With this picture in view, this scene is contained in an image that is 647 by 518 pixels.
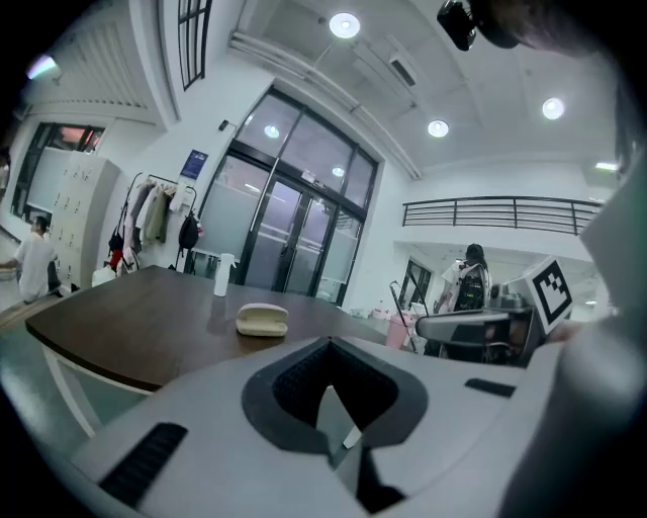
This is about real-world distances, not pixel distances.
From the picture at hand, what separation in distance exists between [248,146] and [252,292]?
111.76 inches

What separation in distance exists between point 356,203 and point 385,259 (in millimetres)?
1723

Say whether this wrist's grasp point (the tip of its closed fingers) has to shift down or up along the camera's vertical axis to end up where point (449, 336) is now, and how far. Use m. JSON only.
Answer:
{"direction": "down", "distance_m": 0.028}

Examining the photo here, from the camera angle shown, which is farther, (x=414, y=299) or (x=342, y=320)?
(x=414, y=299)

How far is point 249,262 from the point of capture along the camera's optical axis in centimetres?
258.9

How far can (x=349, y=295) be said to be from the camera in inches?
146.47

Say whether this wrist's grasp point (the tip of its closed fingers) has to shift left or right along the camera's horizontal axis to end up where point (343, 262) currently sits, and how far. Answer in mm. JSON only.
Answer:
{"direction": "right", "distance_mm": 430}

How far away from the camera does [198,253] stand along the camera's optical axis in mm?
2200

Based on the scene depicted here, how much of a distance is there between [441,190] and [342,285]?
12.693 feet

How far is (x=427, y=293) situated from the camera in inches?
242.18

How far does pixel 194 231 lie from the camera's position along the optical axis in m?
1.63

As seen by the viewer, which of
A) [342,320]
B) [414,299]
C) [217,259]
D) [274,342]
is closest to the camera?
[274,342]

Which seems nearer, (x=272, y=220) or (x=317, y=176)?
(x=272, y=220)

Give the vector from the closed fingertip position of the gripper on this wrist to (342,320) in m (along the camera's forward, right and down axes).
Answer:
(0.711, 0.086, 0.289)

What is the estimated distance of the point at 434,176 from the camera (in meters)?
3.73

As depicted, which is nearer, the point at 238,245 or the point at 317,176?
the point at 238,245

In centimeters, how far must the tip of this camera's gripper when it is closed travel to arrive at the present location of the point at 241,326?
42.3

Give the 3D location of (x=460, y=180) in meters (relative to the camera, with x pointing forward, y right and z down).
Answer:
(3.092, 3.683, -2.150)

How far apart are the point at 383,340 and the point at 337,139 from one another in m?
4.29

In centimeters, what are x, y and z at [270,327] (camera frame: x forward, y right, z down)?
(46.5, -18.2, 22.5)

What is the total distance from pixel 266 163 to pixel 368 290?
372.3 cm

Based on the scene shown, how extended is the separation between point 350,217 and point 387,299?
272.0 cm

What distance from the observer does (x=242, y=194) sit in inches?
95.20

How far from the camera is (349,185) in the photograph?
3571 mm

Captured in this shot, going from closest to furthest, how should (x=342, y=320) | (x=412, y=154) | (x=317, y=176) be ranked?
(x=342, y=320) < (x=317, y=176) < (x=412, y=154)

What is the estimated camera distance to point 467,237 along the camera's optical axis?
2.77 m

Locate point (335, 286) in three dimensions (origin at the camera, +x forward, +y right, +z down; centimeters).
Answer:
(373.0, 23.8, 68.4)
